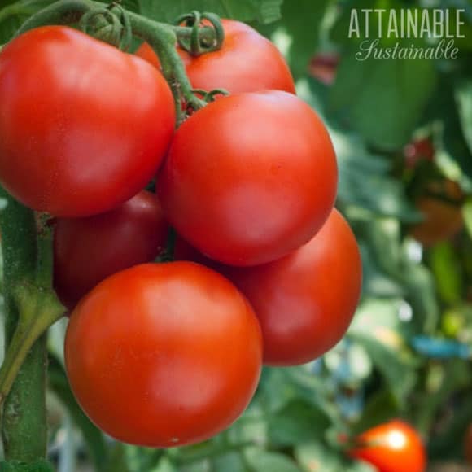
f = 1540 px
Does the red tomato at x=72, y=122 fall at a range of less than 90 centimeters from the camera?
Yes.
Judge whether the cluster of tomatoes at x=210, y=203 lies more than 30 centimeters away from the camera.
Yes.
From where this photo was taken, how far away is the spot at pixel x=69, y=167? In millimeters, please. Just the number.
576
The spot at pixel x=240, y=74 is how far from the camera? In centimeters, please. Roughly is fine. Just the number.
63
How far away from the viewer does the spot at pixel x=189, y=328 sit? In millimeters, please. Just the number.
577
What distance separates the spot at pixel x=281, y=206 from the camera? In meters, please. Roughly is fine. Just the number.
0.58
